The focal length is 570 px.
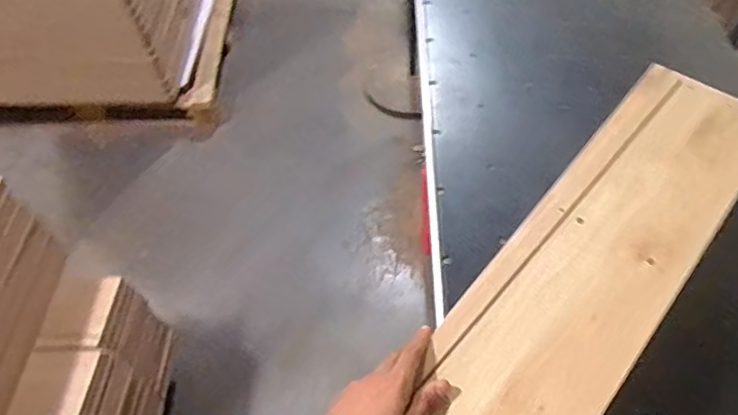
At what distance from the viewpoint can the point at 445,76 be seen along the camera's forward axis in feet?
3.206

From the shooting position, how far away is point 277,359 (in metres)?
1.637

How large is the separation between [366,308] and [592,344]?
119.9 cm

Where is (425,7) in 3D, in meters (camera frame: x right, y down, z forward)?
(0.113, -0.378, 1.107)

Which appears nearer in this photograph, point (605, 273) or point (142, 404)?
point (605, 273)

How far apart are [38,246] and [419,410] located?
3.400 ft

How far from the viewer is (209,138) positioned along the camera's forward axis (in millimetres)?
2208

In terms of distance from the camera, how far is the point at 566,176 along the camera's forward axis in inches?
27.13

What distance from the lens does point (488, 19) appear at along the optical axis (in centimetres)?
107.9

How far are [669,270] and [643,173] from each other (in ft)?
0.485

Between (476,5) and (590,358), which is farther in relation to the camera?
(476,5)

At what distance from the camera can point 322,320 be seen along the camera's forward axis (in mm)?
1683

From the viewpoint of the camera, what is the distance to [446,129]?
2.980 feet

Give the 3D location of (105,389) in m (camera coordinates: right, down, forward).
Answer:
(-0.515, 0.365, 1.195)

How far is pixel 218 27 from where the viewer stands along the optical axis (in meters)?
2.538

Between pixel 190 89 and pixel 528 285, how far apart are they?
1.856 m

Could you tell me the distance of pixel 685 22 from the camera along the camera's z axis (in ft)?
3.580

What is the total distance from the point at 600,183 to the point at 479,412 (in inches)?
13.04

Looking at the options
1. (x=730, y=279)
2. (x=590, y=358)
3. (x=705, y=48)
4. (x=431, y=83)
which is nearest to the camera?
(x=590, y=358)

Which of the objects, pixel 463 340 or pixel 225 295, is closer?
pixel 463 340

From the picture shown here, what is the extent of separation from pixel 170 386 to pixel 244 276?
1.723 ft

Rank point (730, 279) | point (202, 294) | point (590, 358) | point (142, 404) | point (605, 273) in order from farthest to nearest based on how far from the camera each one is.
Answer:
point (202, 294) > point (142, 404) > point (730, 279) > point (605, 273) > point (590, 358)

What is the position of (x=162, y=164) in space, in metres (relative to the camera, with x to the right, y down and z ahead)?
(-0.718, -0.145, 2.179)
